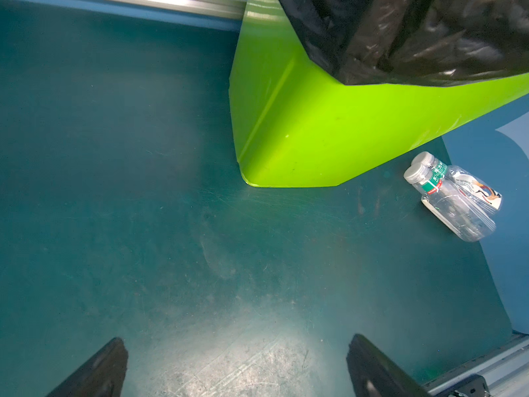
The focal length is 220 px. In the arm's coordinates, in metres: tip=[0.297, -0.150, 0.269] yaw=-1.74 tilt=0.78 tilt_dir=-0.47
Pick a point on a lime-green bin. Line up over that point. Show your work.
Lime-green bin: pixel (318, 120)
Going straight down, the gripper lands at: (186, 299)
Offset right in the picture: about 0.104 m
Offset up in the picture: about 0.165 m
Picture right, in the arm's axes = (cos(yaw), sin(yaw)) = (cos(-1.74), sin(-1.74)) = (-0.168, -0.986)
Picture up, in the arm's axes = (-sin(yaw), cos(yaw)) = (0.986, -0.168)
Move = offset right * picture right + offset up * picture up = 0.104 * (-0.168, -0.986) + 0.165 * (0.986, -0.168) = (0.145, -0.130) m
Target = tip + move = (0.297, -0.150) + (0.145, -0.130) = (0.442, -0.280) m
Length of the move = sqrt(0.145^2 + (-0.130)^2) = 0.195 m
Lined up to begin with (within 0.02 m)? 0.195 >= 0.02, so no
